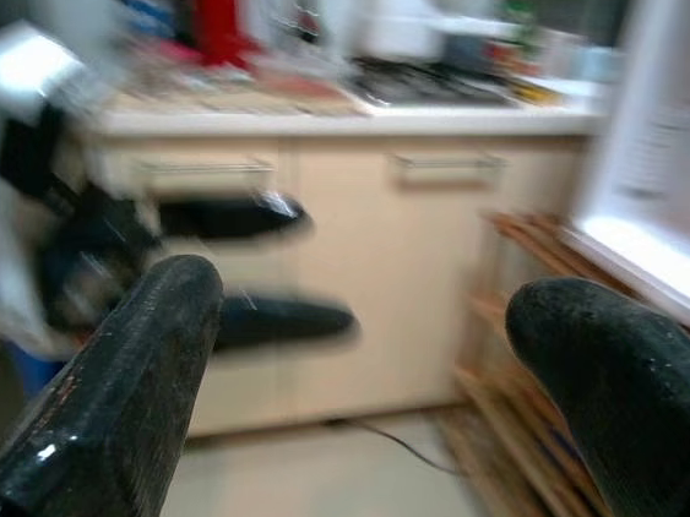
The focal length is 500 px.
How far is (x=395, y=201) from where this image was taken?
2.894ft

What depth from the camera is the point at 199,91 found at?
0.839 m

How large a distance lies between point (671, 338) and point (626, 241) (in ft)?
2.022

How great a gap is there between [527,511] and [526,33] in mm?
1002

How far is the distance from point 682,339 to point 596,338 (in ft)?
0.038

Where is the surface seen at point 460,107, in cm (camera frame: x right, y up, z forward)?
(19.9, 26.1, 86.0)

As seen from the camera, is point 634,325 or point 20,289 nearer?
point 634,325

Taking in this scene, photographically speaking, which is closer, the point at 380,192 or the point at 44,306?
the point at 44,306

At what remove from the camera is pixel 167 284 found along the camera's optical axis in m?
0.084

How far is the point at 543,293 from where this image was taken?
96mm

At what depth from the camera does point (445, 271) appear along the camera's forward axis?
0.969 meters

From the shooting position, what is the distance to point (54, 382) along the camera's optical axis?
0.204ft

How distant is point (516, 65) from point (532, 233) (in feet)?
1.525

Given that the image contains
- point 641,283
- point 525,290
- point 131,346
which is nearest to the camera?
point 131,346

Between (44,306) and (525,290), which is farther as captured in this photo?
(44,306)

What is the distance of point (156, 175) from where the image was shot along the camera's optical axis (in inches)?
30.92

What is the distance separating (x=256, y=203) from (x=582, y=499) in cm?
73.6

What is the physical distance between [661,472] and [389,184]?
2.687ft

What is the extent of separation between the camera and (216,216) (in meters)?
0.233

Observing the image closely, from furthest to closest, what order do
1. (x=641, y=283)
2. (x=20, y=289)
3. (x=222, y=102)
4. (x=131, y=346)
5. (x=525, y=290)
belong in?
(x=222, y=102)
(x=641, y=283)
(x=20, y=289)
(x=525, y=290)
(x=131, y=346)

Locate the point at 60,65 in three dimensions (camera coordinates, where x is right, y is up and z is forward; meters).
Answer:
(-0.098, 0.067, 0.170)

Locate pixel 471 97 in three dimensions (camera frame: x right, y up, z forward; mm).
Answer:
(228, 292, 902)

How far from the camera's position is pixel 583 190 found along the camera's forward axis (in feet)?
2.282
